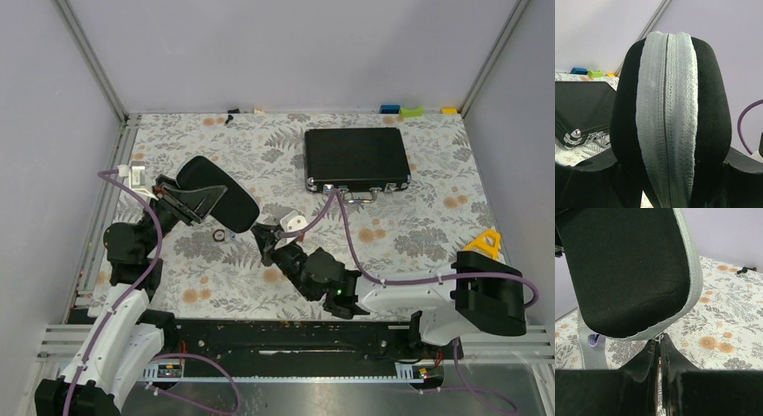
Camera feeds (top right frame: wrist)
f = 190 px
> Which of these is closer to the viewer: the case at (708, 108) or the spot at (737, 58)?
The case at (708, 108)
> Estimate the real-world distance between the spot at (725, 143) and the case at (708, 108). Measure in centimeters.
1.6 cm
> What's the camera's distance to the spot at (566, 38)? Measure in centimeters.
68.7 cm
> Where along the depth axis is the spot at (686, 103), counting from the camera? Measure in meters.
0.071 m
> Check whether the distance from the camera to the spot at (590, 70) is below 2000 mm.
Yes
